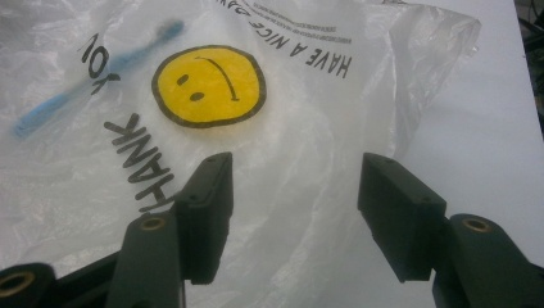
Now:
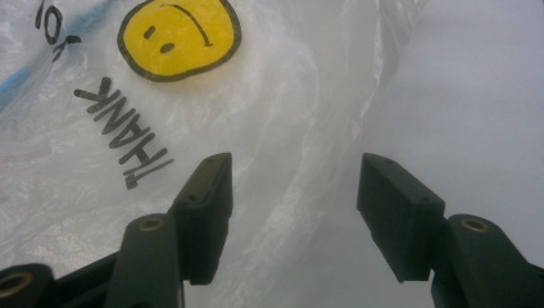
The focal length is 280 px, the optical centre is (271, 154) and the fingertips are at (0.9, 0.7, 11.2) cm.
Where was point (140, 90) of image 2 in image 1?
[165, 131]
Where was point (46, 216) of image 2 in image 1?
[57, 242]
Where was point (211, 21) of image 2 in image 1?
[240, 78]
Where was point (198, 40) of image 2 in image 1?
[226, 94]
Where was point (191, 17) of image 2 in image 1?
[223, 72]
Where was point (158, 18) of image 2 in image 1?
[192, 68]
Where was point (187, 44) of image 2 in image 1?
[216, 96]
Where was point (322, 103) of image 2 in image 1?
[335, 171]
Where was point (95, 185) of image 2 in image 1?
[110, 217]
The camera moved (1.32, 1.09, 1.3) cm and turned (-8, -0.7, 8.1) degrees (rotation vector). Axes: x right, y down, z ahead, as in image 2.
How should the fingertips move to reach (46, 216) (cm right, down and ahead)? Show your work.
In image 1: (57, 242)
Lens distortion: small
Without the rotation = (57, 242) rotated by (8, 0.7, -8.1) degrees = (82, 227)
Shift in x = 82 - 46 = 36 px
Pixels from centre = 82 - 271 = -189 px
Depth = (focal length × move right - pixels from centre × move ahead) / shift = (280 × 1.32 - (-189) × 1.3) / 36 = (369.6 - (-245.7)) / 36 = 615.3 / 36 = 17.1 cm
Right of the camera ≈ -13.9 cm
Down from the camera ≈ 3.8 cm
From the fingertips = (right, down, depth) - fingertips = (-13.9, 3.8, 17.1) - (0.9, 0.7, 11.2) = (-14.8, 3.1, 5.9) cm
Between the fingers? no
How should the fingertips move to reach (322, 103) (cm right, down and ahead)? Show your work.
In image 1: (335, 171)
Lens distortion: small
Without the rotation = (335, 171) rotated by (8, 0.7, -8.1) degrees = (338, 122)
Shift in y = 122 - 103 = 19 px
Pixels from centre = 122 - 154 = -32 px
Depth = (focal length × move down - pixels from centre × move ahead) / shift = (280 × 1.09 - (-32) × 1.3) / 19 = (305.2 - (-41.6)) / 19 = 346.8 / 19 = 18.3 cm
Right of the camera = (x - centre x) × depth / focal length = (322 - 271) × 18.3 / 280 = 3.3 cm
Down from the camera = (y - centre y) × depth / focal length = (103 - 154) × 18.3 / 280 = -3.3 cm
From the fingertips = (right, down, depth) - fingertips = (3.3, -3.3, 18.3) - (0.9, 0.7, 11.2) = (2.4, -4.0, 7.1) cm
Between the fingers? no
